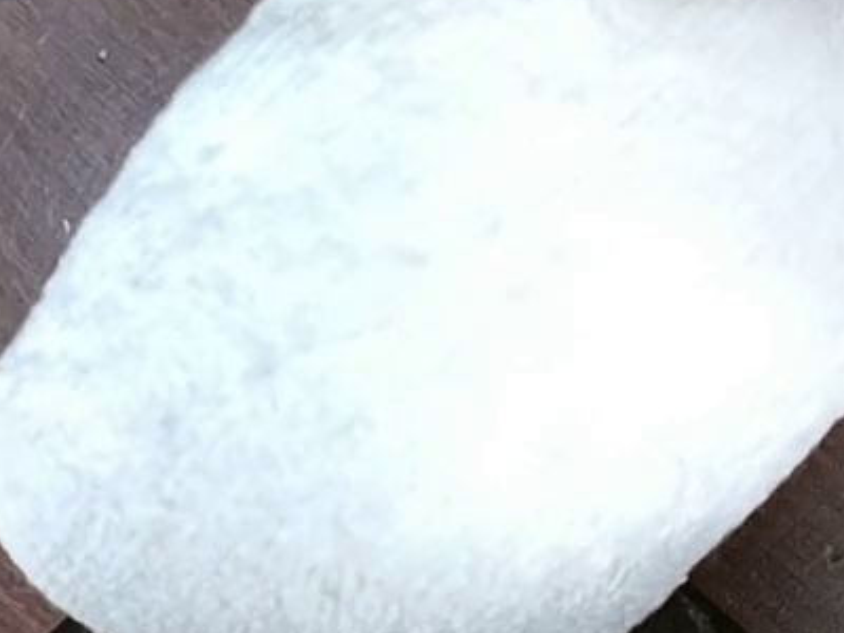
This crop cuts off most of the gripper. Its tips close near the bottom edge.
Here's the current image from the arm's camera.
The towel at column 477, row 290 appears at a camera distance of 0.057 meters.
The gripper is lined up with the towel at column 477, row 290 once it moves 0.006 meters right and 0.060 meters up.
